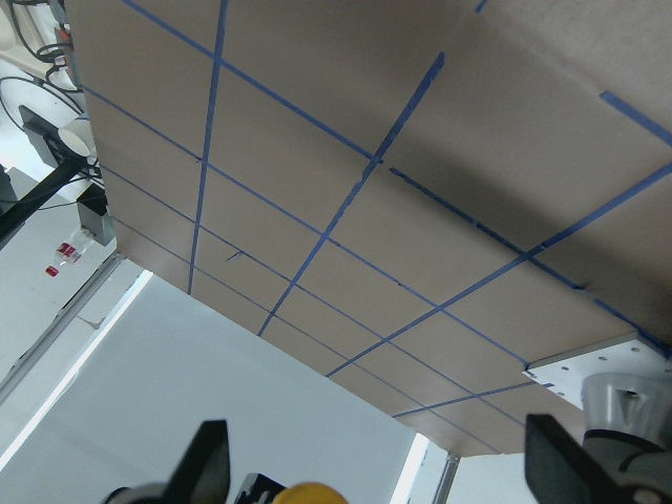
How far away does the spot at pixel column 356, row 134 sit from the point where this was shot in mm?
616

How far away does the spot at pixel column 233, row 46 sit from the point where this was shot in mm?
592

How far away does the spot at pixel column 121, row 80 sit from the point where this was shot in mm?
748

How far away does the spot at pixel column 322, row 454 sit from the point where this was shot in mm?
2375

